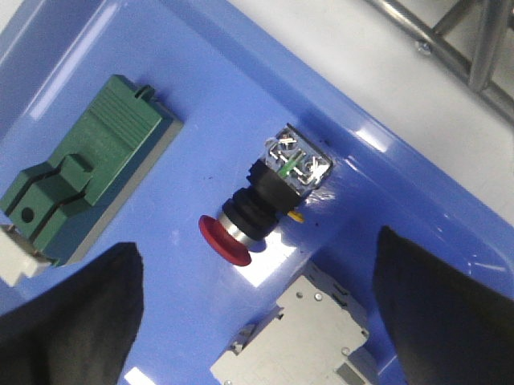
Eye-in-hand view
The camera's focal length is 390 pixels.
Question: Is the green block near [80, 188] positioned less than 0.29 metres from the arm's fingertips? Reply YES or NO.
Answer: YES

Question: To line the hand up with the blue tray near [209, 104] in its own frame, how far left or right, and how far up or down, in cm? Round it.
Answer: To center the blue tray near [209, 104] on the tool axis, the gripper moves 3 centimetres to the left and 3 centimetres up.

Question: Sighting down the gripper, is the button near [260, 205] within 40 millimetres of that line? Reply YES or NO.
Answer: YES

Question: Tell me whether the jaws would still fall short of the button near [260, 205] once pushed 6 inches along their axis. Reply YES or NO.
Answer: NO

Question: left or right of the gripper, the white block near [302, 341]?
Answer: Right for the white block near [302, 341].

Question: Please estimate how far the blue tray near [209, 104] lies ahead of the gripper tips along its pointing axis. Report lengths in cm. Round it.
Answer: It's 14 centimetres.

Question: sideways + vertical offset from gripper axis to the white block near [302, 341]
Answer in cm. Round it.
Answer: Move 2 centimetres to the right and 7 centimetres down.

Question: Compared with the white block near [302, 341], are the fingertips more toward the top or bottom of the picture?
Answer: The fingertips are closer to the top edge than the white block near [302, 341].

